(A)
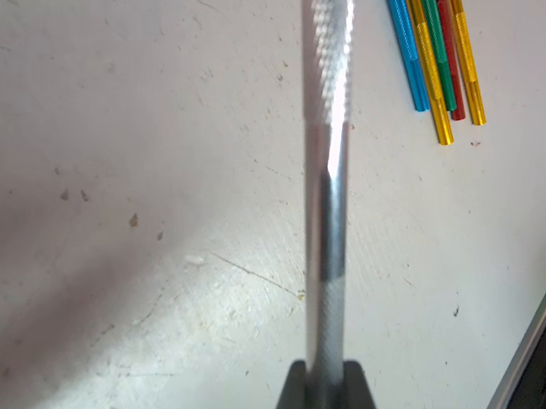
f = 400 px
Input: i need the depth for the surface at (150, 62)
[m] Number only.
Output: 0.13
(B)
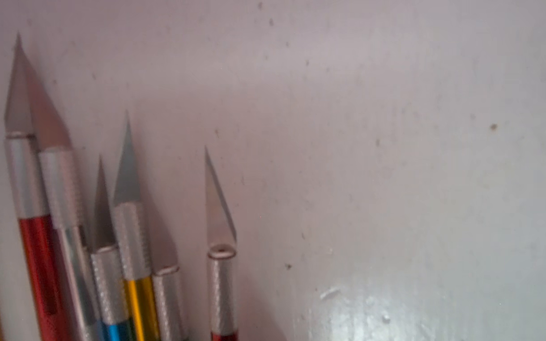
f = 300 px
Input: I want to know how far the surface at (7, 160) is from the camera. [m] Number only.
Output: 0.08
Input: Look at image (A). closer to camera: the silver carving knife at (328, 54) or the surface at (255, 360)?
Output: silver carving knife at (328, 54)
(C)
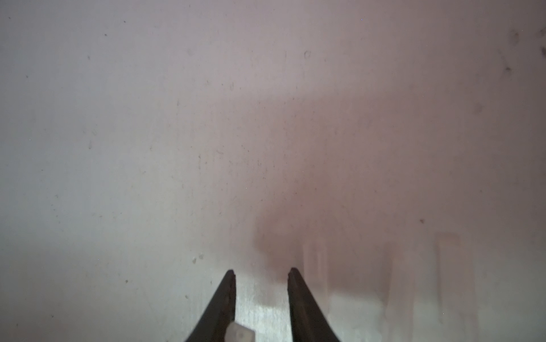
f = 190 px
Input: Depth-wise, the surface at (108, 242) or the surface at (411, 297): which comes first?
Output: surface at (411, 297)
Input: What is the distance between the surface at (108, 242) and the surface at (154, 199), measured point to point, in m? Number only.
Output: 0.05
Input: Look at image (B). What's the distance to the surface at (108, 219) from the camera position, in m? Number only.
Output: 0.08
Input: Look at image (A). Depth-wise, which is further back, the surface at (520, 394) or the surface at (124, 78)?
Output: surface at (520, 394)
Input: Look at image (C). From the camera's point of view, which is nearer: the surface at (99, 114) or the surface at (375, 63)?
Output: surface at (375, 63)
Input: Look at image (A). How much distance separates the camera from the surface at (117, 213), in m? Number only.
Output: 0.13
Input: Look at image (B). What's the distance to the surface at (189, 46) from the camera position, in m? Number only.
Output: 0.08
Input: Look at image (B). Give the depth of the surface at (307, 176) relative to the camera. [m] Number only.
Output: 0.09
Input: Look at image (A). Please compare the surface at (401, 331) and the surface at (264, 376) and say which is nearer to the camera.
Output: surface at (264, 376)
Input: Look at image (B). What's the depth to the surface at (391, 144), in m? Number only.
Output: 0.09
